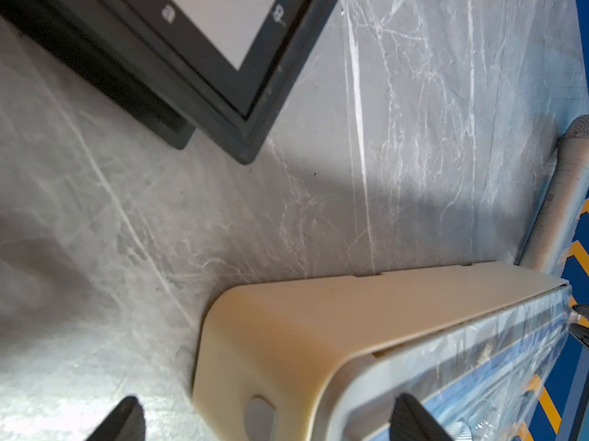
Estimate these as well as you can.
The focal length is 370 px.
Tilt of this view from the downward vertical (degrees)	47
